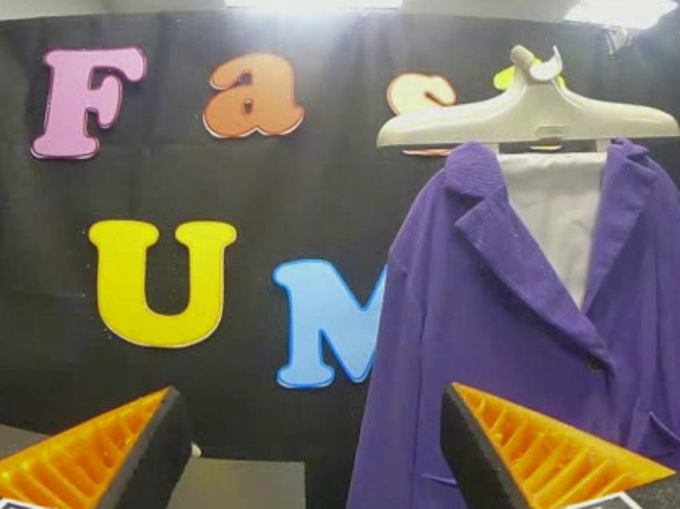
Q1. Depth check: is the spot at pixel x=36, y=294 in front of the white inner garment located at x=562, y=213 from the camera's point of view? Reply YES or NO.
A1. NO

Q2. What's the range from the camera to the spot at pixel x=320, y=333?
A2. 1061 millimetres

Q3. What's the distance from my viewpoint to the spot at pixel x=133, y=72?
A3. 1063 millimetres

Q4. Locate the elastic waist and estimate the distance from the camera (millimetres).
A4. I can't tell, because I don't see any elastic waist.

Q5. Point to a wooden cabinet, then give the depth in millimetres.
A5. I don't see the wooden cabinet anywhere in the frame.

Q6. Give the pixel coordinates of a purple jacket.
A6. x=541, y=342

